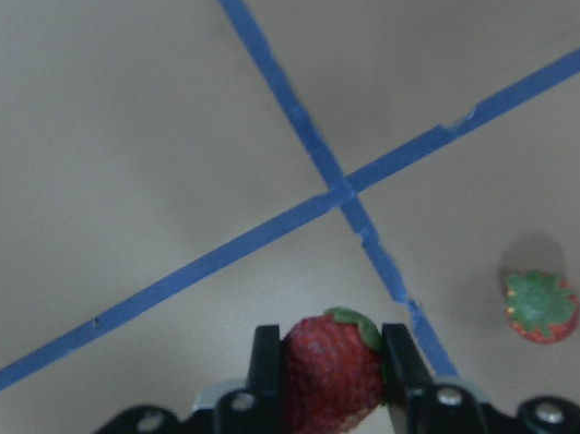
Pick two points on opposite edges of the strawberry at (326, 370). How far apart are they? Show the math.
Actual size ~ 2.7 cm
Edge pixels: (283, 372), (381, 369)
Size in pixels = sqrt((381 - 283)**2 + (372 - 369)**2) = 98 px
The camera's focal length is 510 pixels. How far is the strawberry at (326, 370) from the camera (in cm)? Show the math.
Depth = focal length * actual size / size in pixels = 510 * 2.7 / 98 = 14.1 cm
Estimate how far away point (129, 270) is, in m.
0.243
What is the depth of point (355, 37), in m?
0.221
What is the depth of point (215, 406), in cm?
11.1
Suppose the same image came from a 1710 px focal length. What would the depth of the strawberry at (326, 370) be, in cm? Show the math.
Depth = focal length * actual size / size in pixels = 1710 * 2.7 / 98 = 47.1 cm
